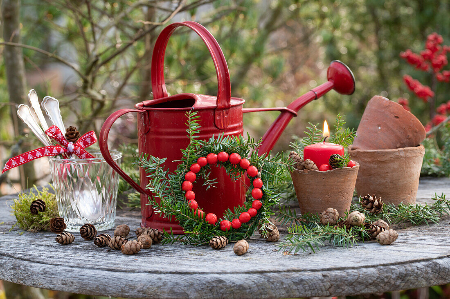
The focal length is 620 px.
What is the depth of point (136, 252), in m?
0.690
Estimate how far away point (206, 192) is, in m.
0.747
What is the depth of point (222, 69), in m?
0.722
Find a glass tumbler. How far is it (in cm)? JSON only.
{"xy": [86, 190], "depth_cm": 78.2}
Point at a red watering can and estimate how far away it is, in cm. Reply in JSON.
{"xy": [212, 121], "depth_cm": 74.1}
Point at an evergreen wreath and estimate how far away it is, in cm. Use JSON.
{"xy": [199, 156], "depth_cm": 72.9}
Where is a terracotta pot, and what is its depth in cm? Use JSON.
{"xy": [390, 173], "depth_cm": 78.5}
